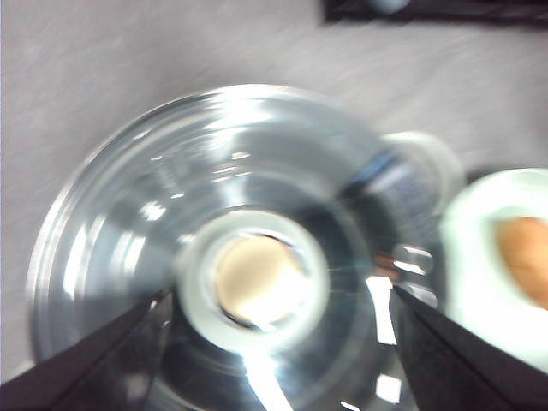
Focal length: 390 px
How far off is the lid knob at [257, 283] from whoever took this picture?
16.8cm.
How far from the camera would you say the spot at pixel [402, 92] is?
42.3cm.
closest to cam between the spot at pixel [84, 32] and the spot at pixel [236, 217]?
The spot at pixel [236, 217].
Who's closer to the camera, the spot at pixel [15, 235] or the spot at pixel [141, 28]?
The spot at pixel [15, 235].
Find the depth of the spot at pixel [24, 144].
36.8cm.
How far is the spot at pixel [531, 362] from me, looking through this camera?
37.1cm.
